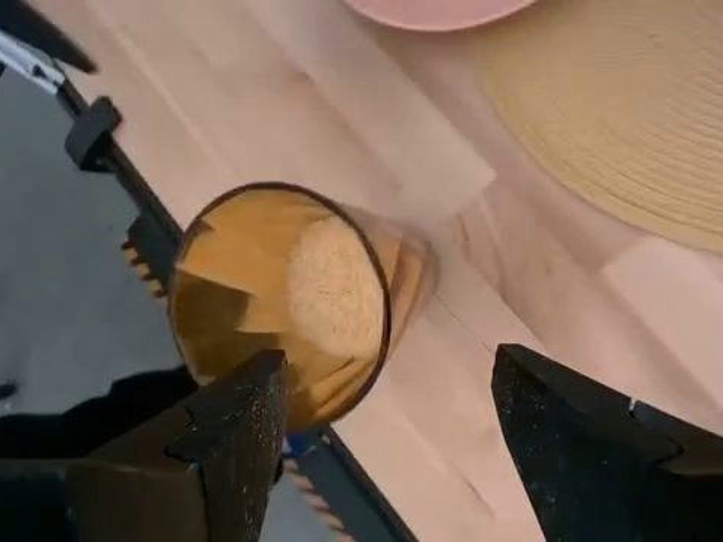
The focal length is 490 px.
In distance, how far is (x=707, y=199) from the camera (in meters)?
0.256

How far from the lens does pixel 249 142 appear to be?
0.347 meters

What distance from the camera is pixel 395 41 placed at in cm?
30.4

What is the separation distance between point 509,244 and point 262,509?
24.1 cm

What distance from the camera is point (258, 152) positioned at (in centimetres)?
34.6

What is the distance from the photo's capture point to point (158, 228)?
15.00 inches

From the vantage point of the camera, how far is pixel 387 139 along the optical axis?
0.312 meters

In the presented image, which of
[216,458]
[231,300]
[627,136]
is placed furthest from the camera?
[627,136]

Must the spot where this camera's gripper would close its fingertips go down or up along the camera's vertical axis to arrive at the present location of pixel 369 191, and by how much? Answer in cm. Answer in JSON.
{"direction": "up", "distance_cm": 7.1}

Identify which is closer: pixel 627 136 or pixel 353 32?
pixel 627 136

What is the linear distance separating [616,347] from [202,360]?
22.6 cm

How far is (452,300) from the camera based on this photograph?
1.009 ft

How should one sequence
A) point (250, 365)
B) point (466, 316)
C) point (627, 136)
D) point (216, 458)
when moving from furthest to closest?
point (466, 316) → point (627, 136) → point (250, 365) → point (216, 458)

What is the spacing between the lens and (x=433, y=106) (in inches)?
11.84

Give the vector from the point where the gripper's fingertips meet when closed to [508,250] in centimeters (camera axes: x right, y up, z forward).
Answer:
(8.0, 3.2, 18.4)

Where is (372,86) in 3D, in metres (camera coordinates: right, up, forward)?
(0.007, 0.118, 0.312)

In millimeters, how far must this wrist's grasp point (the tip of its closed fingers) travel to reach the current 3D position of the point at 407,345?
215

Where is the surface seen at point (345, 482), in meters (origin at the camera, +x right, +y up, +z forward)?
(-0.011, -0.150, 0.344)

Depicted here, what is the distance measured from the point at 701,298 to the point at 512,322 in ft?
0.322

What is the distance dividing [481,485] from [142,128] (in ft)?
1.182

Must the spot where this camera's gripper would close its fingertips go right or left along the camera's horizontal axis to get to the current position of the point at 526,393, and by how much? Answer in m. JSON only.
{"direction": "right", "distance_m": 0.023}

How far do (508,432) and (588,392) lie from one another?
2.5 centimetres

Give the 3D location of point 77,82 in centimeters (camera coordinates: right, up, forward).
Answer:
(-23.7, 15.8, 39.8)

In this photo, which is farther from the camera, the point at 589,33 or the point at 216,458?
the point at 589,33

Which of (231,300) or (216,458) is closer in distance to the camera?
(216,458)

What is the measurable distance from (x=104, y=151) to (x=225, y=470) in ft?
1.319

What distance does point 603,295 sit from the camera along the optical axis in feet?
0.913
